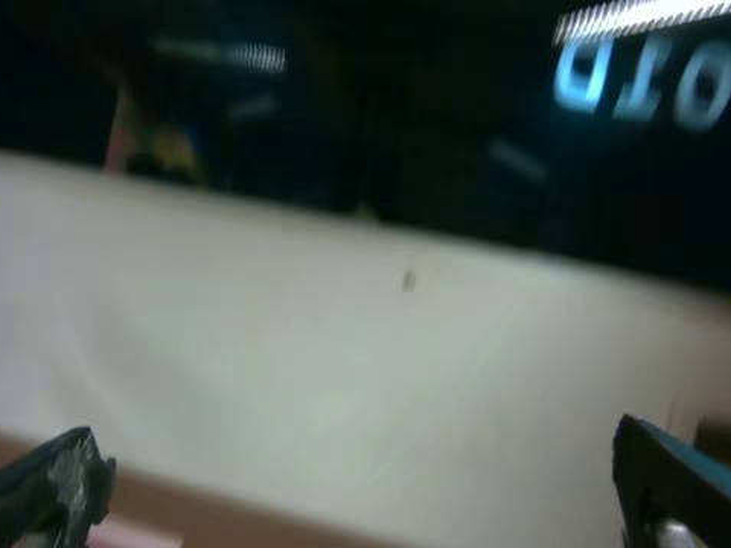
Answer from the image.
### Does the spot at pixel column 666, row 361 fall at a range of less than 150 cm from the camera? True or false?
True

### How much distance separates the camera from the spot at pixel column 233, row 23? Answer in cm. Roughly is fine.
66 cm

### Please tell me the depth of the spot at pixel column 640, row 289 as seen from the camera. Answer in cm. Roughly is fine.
62 cm

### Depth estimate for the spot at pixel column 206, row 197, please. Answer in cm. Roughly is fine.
66 cm

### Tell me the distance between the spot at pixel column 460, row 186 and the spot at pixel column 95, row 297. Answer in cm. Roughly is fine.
52 cm

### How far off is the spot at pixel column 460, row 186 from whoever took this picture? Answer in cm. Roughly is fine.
65 cm

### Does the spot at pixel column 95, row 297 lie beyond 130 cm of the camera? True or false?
False

